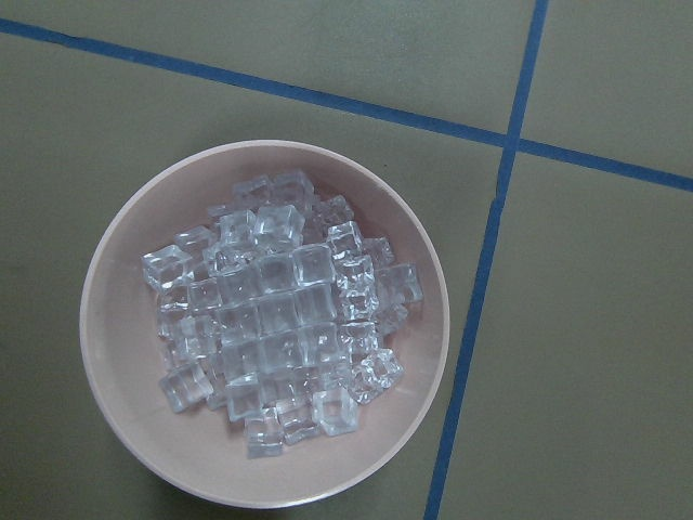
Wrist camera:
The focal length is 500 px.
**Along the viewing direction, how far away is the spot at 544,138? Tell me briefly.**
38.1 cm or so.

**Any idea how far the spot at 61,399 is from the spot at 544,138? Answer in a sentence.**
My estimate is 40.8 cm.

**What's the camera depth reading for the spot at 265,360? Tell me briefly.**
Somewhere near 31.5 cm.

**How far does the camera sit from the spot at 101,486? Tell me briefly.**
36.4 cm or so.

